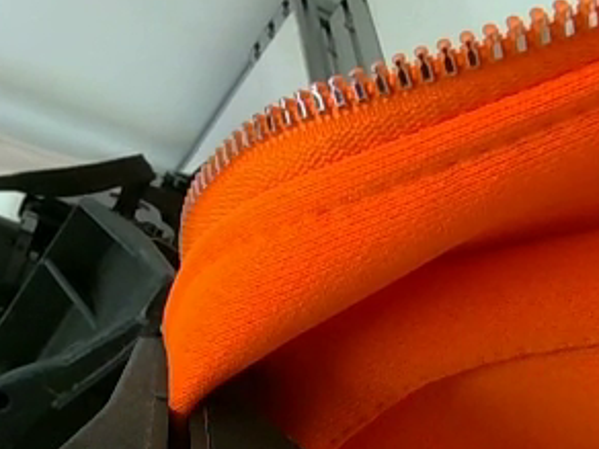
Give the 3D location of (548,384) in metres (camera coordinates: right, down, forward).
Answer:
(0.039, 0.026, 0.134)

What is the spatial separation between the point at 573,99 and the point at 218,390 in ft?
0.194

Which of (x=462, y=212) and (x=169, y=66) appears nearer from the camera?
(x=462, y=212)

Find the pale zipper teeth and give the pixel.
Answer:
(511, 25)

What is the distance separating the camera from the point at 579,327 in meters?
0.132

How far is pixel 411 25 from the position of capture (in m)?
0.628

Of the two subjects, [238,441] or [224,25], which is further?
[224,25]

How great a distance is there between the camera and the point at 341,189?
0.337 feet

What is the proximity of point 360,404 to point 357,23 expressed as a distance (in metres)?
0.640

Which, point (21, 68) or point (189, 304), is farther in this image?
point (21, 68)

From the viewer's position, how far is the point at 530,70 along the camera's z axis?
10.5 cm

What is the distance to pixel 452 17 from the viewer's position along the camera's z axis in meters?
0.584

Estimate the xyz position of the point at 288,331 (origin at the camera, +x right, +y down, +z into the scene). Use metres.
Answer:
(-0.002, 0.014, 0.105)

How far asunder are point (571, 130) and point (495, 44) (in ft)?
0.047

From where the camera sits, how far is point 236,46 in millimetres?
904

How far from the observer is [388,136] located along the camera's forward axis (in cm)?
10.3

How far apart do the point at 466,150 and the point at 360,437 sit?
0.176 feet

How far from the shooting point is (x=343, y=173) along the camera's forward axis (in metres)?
0.103
